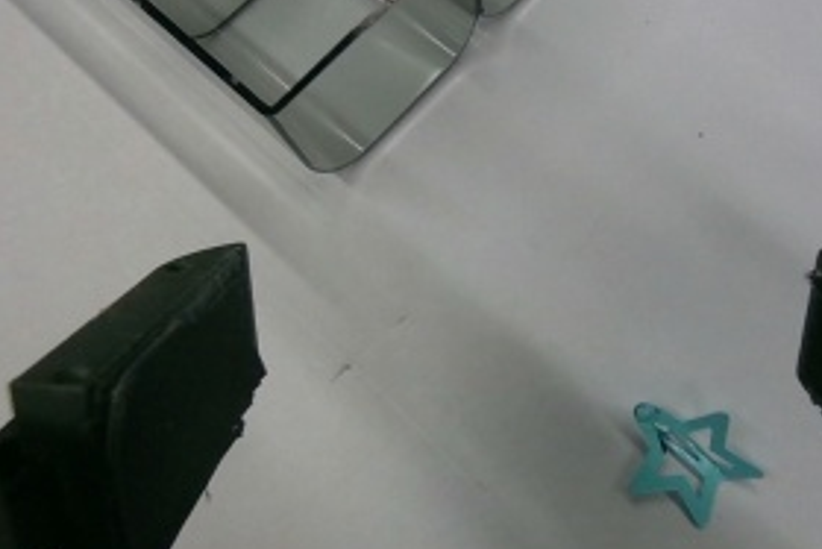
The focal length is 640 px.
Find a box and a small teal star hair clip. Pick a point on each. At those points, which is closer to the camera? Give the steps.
Box: at (324, 19), depth ≈ 18.4 cm
Small teal star hair clip: at (691, 462), depth ≈ 14.4 cm
Comparison: 14.4 < 18.4
Closer to the camera: small teal star hair clip
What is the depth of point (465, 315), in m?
0.157
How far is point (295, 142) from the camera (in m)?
0.144
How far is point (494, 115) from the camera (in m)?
0.173
